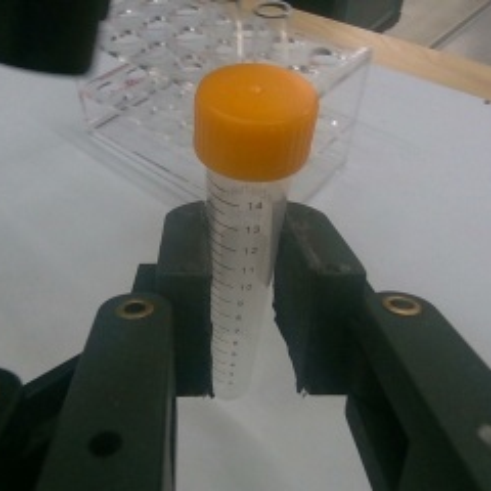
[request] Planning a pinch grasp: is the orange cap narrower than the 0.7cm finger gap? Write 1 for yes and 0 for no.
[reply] 0
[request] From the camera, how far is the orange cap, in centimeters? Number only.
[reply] 6.7
